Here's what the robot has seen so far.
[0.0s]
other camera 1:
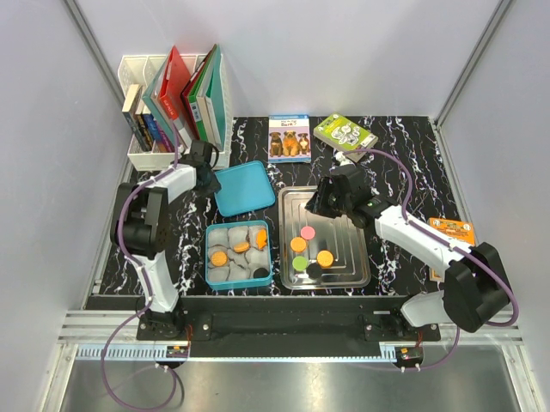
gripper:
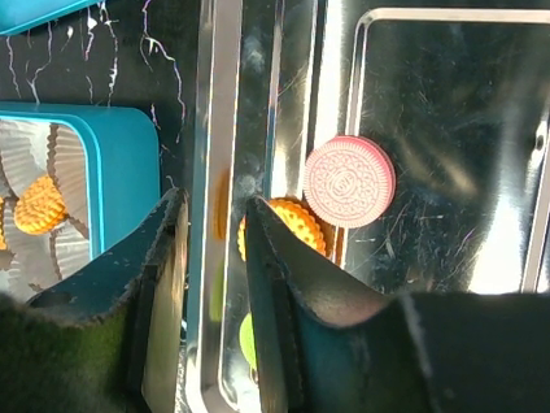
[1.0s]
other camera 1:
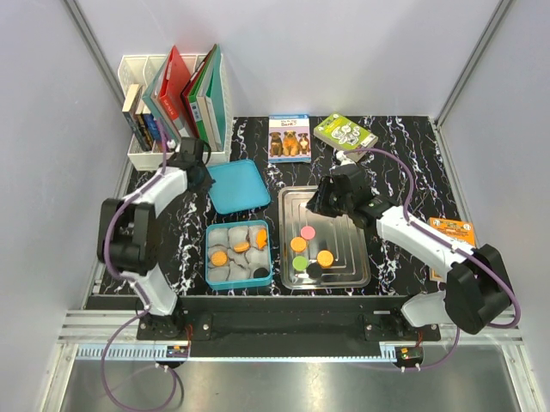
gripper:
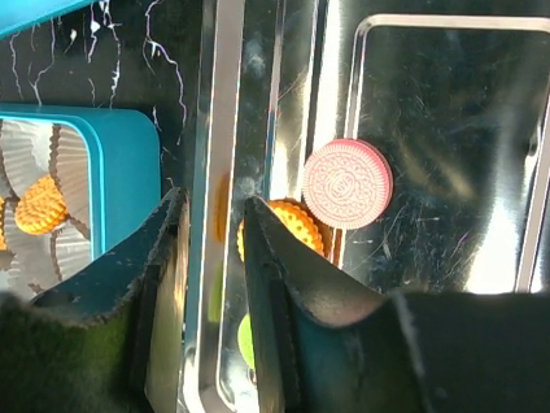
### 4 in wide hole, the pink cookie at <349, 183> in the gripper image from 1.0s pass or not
yes

